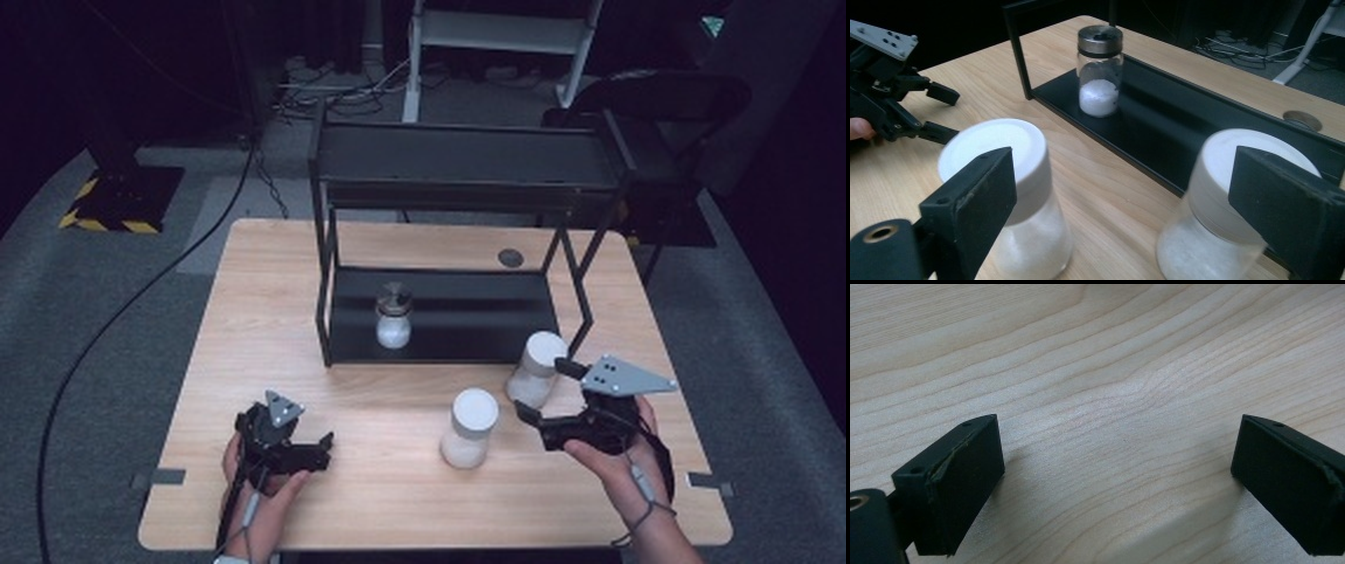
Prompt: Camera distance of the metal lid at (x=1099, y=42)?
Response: roughly 26.9cm

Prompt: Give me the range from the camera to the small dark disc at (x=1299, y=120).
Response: roughly 35.2cm

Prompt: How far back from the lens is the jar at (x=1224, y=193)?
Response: roughly 9.7cm

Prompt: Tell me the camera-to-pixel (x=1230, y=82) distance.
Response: roughly 42.3cm

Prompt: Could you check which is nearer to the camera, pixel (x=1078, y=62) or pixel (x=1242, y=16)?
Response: pixel (x=1078, y=62)

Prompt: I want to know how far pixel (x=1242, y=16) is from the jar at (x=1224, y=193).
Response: roughly 249.0cm

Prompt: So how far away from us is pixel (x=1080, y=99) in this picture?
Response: roughly 33.2cm

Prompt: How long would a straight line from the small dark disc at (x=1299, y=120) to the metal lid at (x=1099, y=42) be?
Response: roughly 30.3cm

